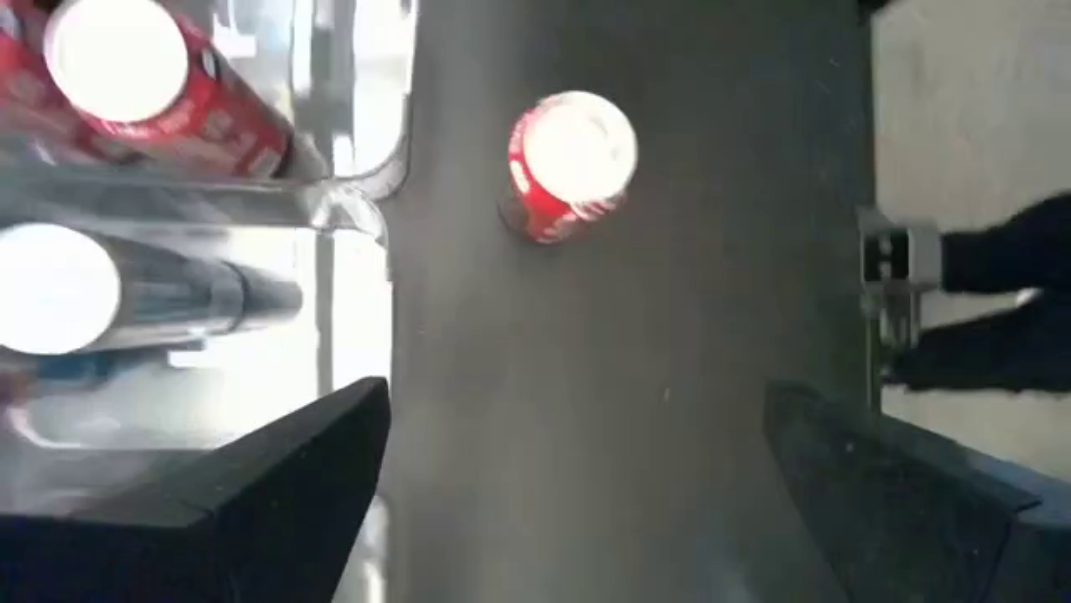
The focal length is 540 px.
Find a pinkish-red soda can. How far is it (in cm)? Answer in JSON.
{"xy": [574, 134], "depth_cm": 25.7}
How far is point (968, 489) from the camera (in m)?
0.066
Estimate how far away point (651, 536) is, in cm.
38.6
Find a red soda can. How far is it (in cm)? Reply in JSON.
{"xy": [39, 114], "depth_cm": 25.9}
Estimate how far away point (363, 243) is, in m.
0.361
